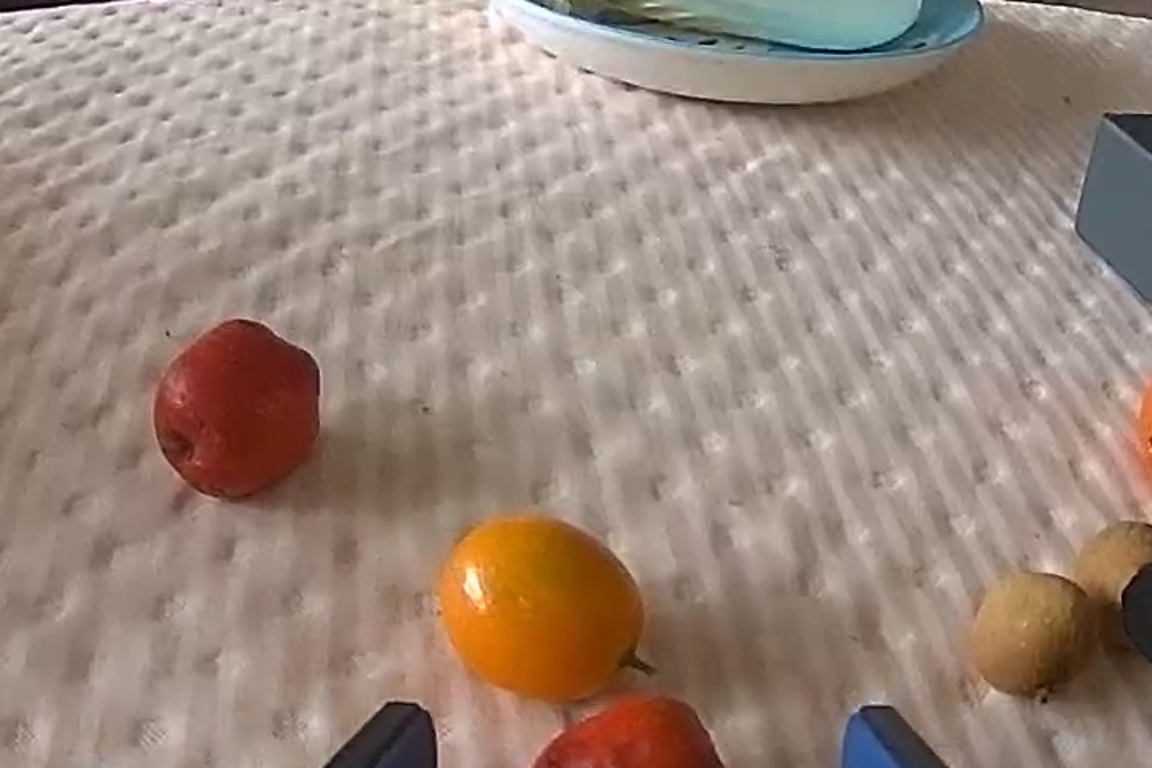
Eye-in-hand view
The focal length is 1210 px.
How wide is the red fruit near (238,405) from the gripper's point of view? 1.4 inches
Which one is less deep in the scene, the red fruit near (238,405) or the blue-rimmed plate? The red fruit
